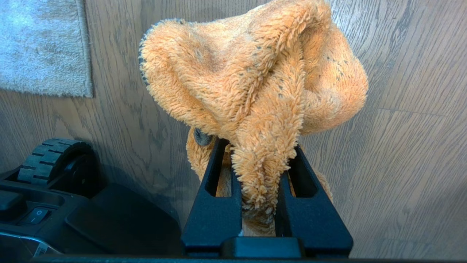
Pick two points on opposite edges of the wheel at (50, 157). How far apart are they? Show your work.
Actual size ≈ 6.0 cm
Opposite edges: (41, 144), (60, 172)
Size in pixels = √((60 - 41)² + (172 - 144)²) = 34 px
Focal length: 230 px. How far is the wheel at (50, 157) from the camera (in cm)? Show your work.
Distance from the camera = focal length · actual size / size in pixels = 230 · 6.0 / 34 = 40.6 cm
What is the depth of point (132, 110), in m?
0.462
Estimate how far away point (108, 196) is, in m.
0.435
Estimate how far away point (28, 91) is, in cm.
43.0
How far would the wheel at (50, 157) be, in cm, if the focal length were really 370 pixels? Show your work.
Distance from the camera = focal length · actual size / size in pixels = 370 · 6.0 / 34 = 65.3 cm
